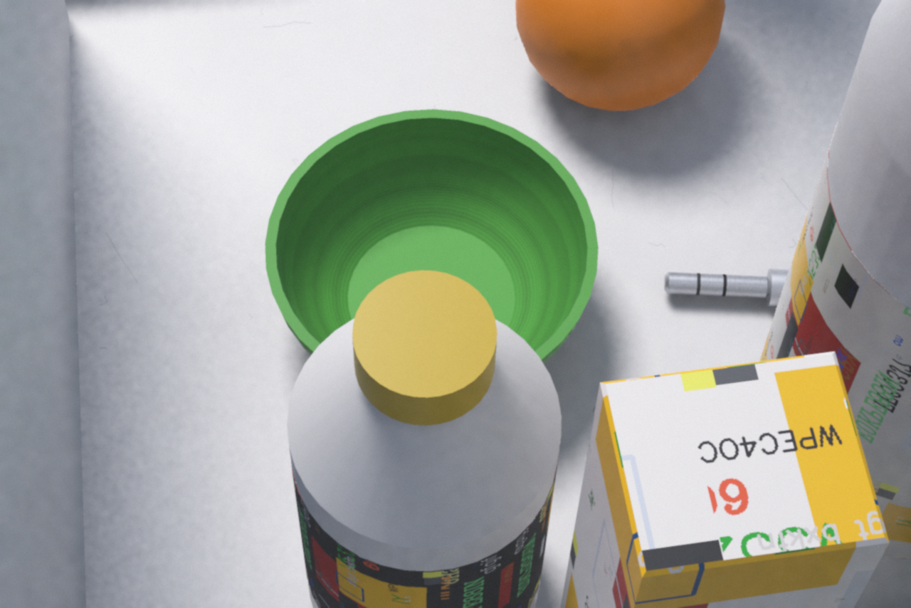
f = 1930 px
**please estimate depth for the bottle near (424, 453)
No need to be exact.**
409 mm

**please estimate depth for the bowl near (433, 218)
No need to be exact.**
565 mm

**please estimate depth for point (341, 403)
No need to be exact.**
416 mm

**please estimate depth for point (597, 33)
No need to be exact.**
548 mm

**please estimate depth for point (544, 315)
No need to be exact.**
543 mm

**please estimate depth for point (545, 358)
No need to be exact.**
516 mm

